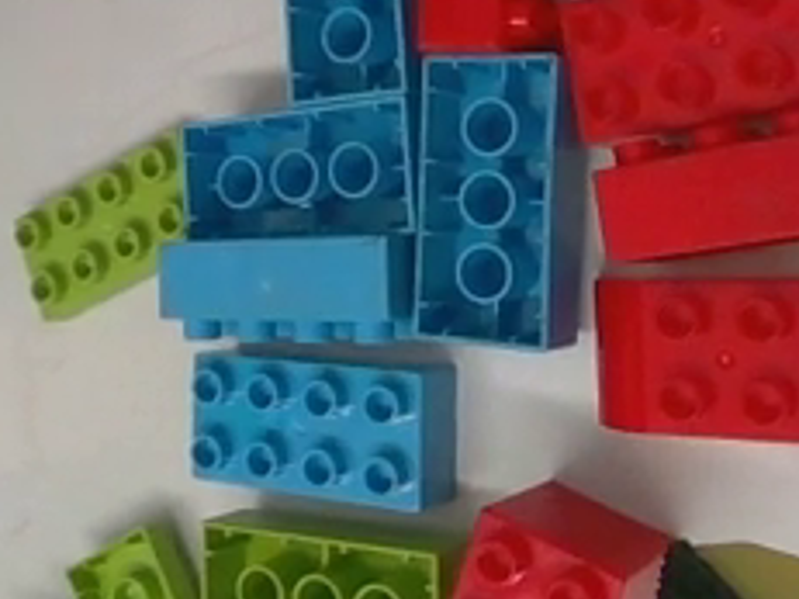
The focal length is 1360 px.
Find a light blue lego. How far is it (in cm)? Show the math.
Pixel: (361, 434)
Edge pixels: (195, 425), (454, 439)
Size in the image = sqrt((454 - 195)^2 + (439 - 425)^2) = 259 px
Real size: about 6.5 cm
Distance = focal length * real size / size in the image = 1360 * 6.5 / 259 = 34.1 cm
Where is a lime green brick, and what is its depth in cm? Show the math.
Pixel: (91, 237)
Edge pixels: (85, 181), (138, 279)
Size in the image = sqrt((138 - 85)^2 + (279 - 181)^2) = 111 px
Real size: about 3.2 cm
Distance = focal length * real size / size in the image = 1360 * 3.2 / 111 = 39.2 cm
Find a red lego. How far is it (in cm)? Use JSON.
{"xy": [562, 573], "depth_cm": 26.7}
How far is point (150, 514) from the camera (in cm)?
37.1
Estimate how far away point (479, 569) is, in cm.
27.3
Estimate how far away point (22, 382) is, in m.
0.40
